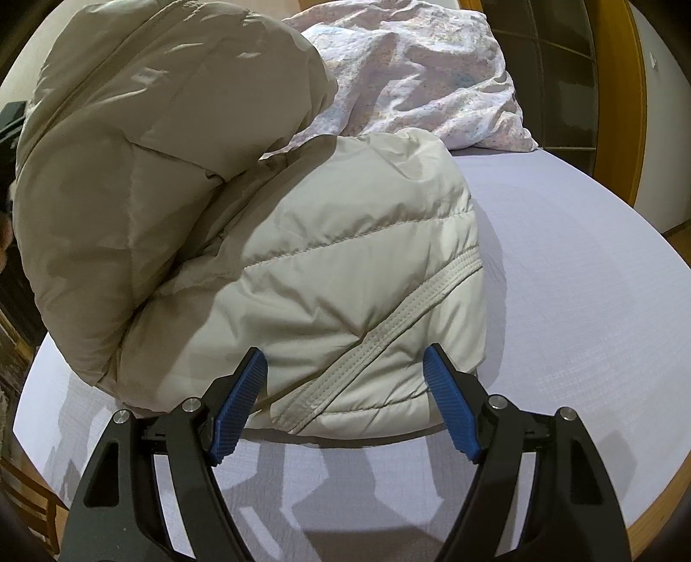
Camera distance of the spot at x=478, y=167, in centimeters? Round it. 33
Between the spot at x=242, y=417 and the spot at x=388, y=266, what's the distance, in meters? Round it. 0.08
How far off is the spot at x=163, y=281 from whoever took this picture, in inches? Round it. 5
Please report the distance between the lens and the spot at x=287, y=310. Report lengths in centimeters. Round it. 11
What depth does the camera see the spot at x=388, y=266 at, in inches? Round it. 4
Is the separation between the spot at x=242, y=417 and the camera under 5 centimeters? nope
